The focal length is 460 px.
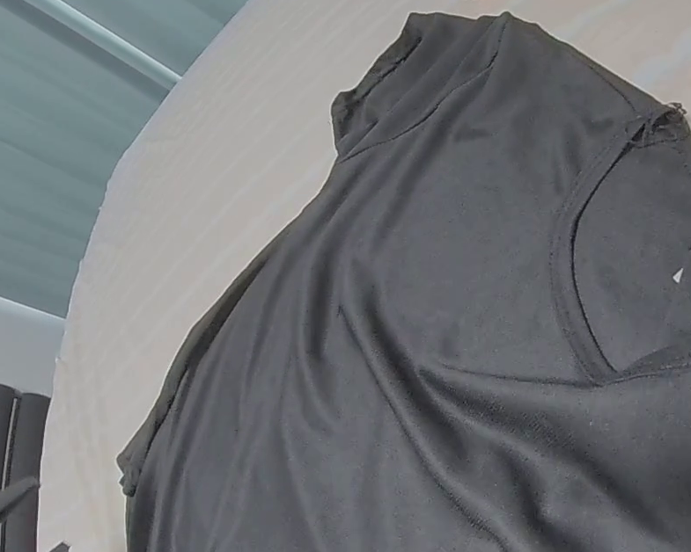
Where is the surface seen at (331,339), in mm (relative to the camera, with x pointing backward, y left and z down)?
(-301, 10, 41)

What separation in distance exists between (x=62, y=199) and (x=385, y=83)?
2.03 m

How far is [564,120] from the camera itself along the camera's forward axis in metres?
0.23

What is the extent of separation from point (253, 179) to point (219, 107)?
34.6cm

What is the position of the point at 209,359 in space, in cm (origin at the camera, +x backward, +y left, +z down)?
(-41.6, 12.5, 7.3)

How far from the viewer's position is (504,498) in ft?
0.55

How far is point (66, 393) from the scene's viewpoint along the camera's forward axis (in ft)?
2.92

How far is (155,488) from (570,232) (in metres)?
0.44

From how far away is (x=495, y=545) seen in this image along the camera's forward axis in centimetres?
16.3

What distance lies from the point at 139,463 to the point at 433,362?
1.265 feet

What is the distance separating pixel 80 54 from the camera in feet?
4.83

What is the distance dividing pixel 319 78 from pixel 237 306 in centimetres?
27.7

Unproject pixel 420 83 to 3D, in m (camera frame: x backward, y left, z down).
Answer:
(-0.332, -0.051, -0.145)

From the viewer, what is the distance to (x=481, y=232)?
24.5cm

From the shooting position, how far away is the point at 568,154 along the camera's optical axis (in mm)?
221

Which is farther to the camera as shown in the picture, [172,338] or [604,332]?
[172,338]

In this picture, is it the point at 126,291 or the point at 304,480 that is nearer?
the point at 304,480

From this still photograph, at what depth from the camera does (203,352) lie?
429 mm

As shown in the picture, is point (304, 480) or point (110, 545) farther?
point (110, 545)

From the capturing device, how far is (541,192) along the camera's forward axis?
225 mm

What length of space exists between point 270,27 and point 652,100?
772mm

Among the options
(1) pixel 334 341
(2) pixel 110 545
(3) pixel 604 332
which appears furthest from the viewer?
(2) pixel 110 545

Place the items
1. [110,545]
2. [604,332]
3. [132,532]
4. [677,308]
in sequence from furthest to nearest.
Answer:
1. [110,545]
2. [132,532]
3. [604,332]
4. [677,308]
